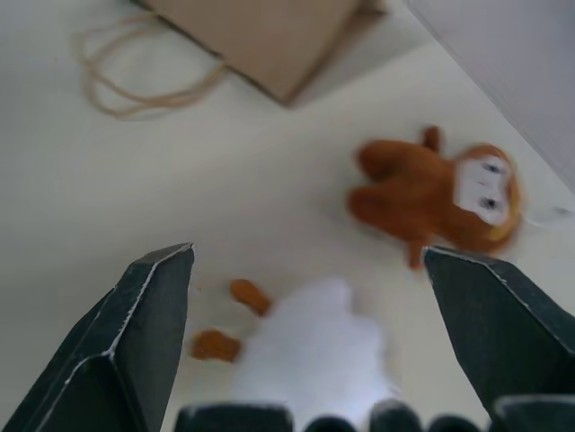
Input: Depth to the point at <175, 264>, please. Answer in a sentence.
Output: The photo places the point at <175, 264> at a depth of 8.4 cm.
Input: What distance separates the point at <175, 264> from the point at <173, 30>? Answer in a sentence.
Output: Measured in 3D, the distance from the point at <175, 264> to the point at <173, 30> is 28.2 cm.
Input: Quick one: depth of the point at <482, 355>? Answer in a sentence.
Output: From the viewpoint of this photo, the point at <482, 355> is 7.6 cm away.
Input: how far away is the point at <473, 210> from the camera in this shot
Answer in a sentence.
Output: The z-distance from the camera to the point at <473, 210> is 21.0 cm.
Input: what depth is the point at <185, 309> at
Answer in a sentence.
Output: The range from the camera to the point at <185, 309> is 9.2 cm.
